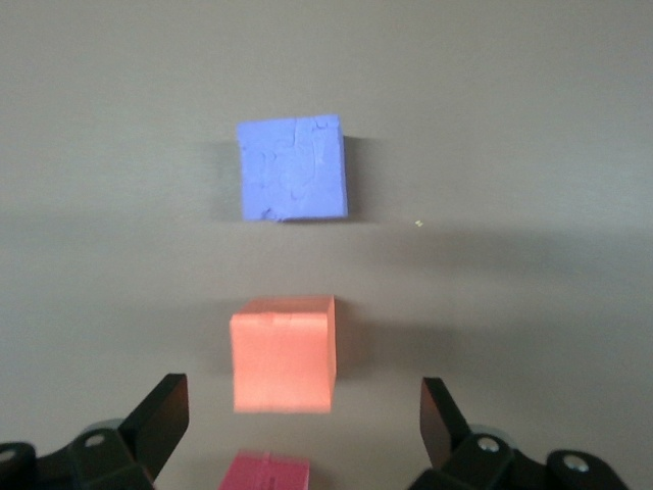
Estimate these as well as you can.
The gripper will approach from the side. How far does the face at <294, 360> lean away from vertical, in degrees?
89 deg
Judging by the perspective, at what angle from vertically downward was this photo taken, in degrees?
8 deg
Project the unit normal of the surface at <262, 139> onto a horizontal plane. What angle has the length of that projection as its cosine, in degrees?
88 deg
